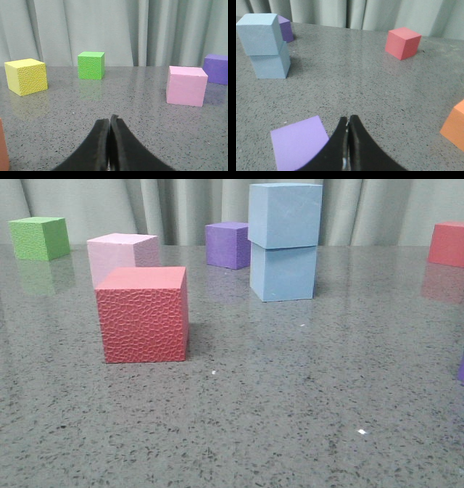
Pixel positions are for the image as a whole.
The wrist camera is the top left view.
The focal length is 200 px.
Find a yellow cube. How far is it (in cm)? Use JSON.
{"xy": [25, 76], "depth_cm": 40.3}
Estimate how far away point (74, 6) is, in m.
0.594
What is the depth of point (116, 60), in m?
0.644
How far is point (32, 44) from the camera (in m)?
0.618
